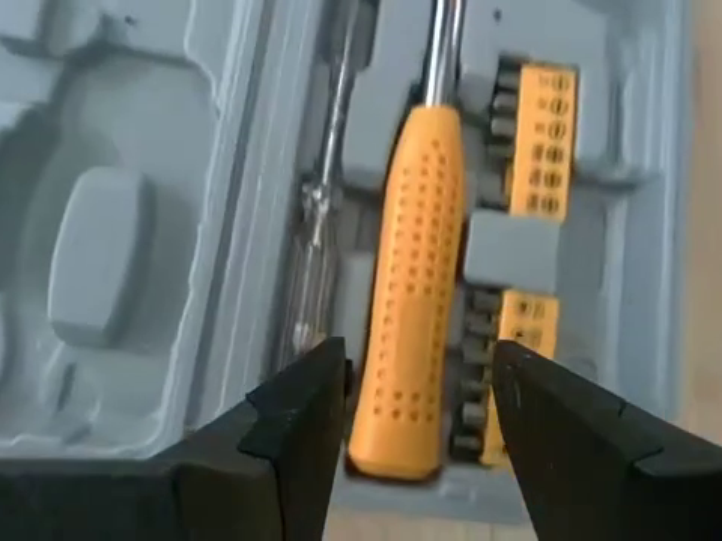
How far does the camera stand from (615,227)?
164 millimetres

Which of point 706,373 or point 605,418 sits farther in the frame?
point 706,373

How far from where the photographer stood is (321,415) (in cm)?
7.4

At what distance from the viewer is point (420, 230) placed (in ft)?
0.46

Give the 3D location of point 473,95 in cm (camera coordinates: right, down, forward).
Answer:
(3.6, -5.6, 15.4)

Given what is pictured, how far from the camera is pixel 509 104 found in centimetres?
15.3

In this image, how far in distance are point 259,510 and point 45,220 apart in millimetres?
144

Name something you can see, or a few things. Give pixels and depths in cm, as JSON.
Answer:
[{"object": "orange-handled screwdriver", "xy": [406, 286], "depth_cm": 13.6}]

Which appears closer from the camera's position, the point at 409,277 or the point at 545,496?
the point at 545,496

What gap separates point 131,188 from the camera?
0.500 ft

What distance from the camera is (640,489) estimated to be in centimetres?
5.3

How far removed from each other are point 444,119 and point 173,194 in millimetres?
89

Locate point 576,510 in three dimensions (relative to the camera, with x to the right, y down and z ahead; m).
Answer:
(0.031, 0.035, 0.068)

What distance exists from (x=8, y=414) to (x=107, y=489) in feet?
0.47

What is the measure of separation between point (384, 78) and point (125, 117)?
0.280 feet

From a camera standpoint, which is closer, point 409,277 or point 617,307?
point 409,277

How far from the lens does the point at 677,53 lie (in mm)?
162

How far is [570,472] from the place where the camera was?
0.07 meters
